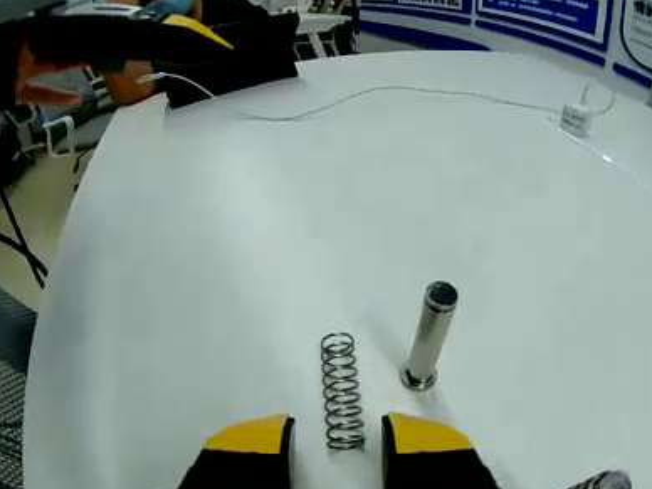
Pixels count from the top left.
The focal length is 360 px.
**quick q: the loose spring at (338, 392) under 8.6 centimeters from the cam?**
No.

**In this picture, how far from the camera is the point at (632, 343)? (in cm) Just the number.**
14.0

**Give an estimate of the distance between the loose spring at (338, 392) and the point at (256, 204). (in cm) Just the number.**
16.3

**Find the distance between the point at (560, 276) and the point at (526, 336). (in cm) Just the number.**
5.9

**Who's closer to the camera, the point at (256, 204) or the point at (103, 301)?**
point at (103, 301)

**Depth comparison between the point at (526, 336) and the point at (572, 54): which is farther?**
point at (572, 54)

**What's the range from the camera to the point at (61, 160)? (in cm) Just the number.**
257.1

